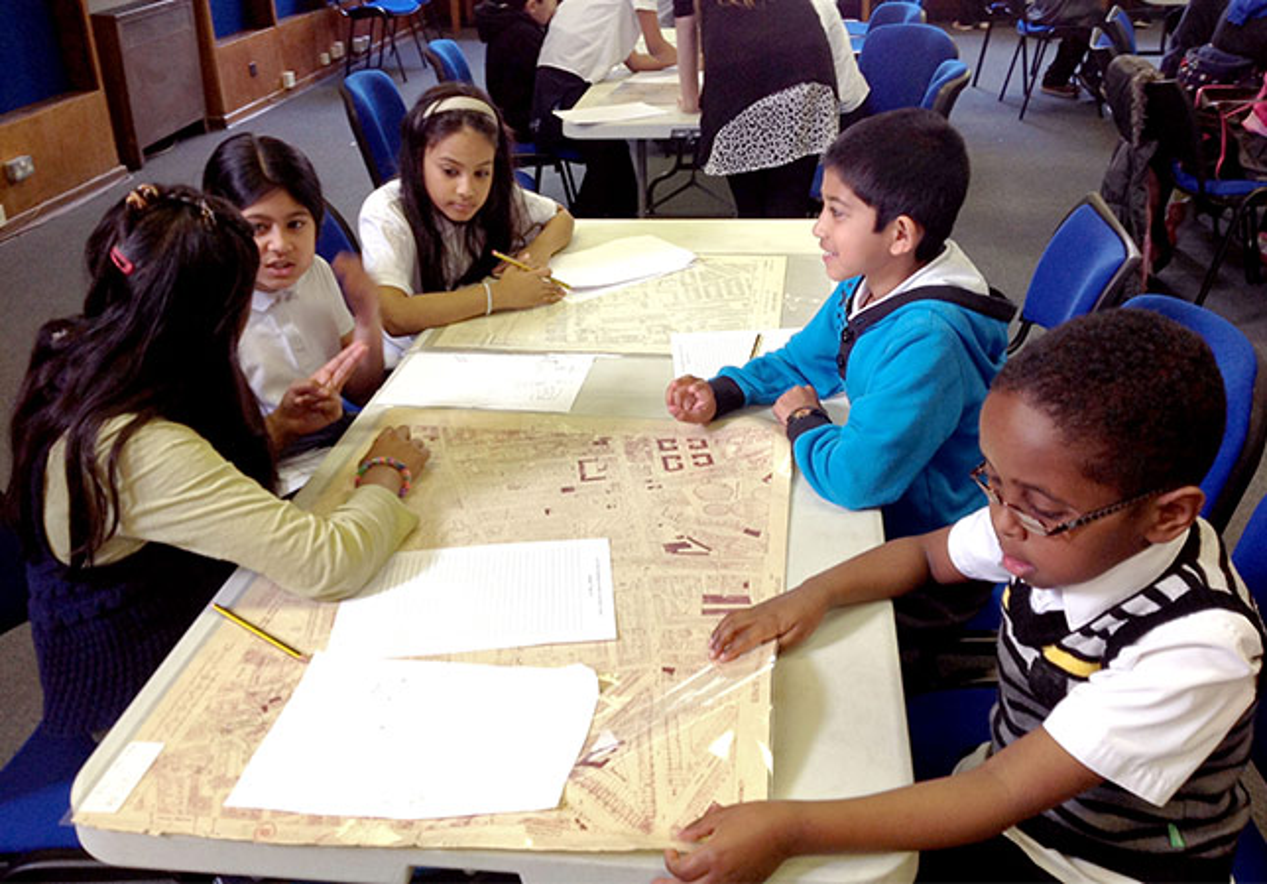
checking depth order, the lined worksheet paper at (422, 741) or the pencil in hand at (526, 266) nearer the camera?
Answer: It looks like the lined worksheet paper is nearer.
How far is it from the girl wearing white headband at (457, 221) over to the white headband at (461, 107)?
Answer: I get 0.17m.
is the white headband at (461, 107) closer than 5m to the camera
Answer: Yes.
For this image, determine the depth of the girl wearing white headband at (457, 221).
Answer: It's 2.34m away.
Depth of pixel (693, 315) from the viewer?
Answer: Around 2.13m.
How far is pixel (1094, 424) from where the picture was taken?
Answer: Its depth is about 1.33m.
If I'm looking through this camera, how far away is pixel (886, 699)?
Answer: It's about 1.41m away.
